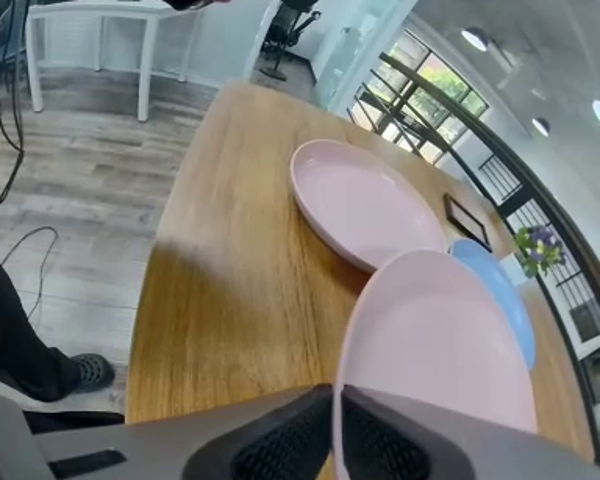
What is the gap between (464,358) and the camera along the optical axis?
0.146 metres

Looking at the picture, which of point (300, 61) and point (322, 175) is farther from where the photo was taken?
point (300, 61)

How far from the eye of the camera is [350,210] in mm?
307

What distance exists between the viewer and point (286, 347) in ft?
0.571

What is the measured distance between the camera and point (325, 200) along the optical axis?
29.7 cm

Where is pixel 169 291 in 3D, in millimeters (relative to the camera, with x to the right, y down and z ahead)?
(-100, 37, 169)

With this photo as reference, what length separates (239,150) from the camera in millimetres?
313

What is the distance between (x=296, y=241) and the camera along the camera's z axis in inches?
9.82

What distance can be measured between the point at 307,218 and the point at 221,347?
0.490ft

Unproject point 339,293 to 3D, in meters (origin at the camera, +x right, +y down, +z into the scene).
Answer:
(0.039, 0.053, 0.227)

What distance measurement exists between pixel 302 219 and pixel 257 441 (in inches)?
9.15

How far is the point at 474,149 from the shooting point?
16.686ft

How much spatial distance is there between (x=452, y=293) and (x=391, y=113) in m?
2.132

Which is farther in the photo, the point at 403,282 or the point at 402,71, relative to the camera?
the point at 402,71

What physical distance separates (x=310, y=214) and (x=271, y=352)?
13.6 cm

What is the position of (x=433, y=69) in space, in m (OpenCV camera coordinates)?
(2.702, -3.803, 4.136)

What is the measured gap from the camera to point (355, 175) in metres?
0.363

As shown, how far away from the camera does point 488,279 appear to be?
0.352 metres

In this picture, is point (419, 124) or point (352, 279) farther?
point (419, 124)

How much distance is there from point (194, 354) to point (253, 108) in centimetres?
40.5

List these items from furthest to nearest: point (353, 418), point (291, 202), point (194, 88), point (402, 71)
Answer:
point (194, 88)
point (402, 71)
point (291, 202)
point (353, 418)

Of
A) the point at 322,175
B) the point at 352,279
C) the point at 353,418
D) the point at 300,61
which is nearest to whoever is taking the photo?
the point at 353,418

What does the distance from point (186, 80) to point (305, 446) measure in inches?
114.24
